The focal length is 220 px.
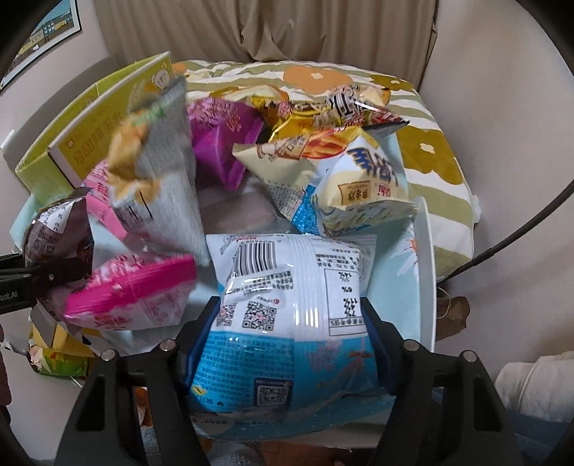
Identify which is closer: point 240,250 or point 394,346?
point 394,346

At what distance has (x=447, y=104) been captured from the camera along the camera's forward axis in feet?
2.151

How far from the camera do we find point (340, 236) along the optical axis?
12.7 cm

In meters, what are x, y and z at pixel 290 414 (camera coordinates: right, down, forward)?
(0.001, 0.068, 0.069)

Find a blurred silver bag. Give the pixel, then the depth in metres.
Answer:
[161, 171], 0.106 metres

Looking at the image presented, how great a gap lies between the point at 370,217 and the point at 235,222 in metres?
0.097

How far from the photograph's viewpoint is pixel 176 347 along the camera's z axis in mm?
70

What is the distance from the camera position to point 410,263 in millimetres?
155

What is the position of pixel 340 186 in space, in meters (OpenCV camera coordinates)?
(0.027, -0.029, 0.108)

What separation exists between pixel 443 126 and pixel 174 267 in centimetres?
114.8

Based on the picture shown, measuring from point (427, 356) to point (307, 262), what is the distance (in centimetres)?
6.8

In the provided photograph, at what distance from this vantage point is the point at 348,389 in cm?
7.3

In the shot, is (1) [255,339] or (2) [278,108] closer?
(1) [255,339]

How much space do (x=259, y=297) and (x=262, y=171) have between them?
0.096 m

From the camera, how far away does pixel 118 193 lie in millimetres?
101

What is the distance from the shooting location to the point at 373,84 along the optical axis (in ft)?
2.366

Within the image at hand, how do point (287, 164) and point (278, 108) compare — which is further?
point (278, 108)

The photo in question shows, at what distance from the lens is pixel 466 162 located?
591 millimetres

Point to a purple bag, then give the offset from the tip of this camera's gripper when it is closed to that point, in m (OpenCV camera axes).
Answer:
(221,143), offset (-0.053, -0.117, 0.028)

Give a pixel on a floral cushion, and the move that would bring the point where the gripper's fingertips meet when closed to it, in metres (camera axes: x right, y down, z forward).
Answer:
[423, 150], offset (0.391, -0.306, 0.375)
